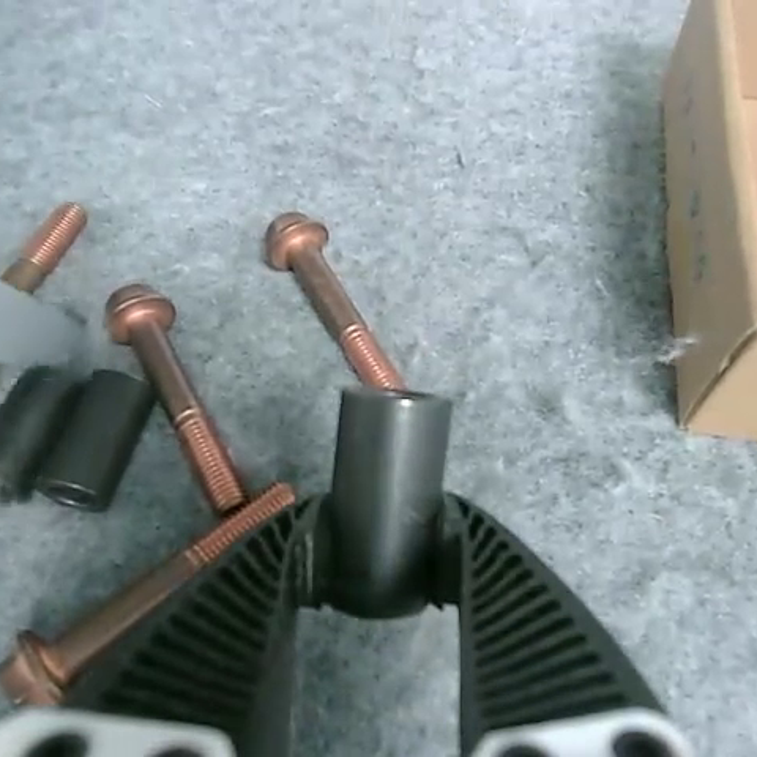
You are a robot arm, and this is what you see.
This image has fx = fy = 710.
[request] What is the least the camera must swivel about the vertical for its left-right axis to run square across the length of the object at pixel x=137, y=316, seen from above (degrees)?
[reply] 22
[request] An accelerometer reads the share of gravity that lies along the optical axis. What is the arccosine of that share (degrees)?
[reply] 32
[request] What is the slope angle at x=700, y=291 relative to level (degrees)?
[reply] 89
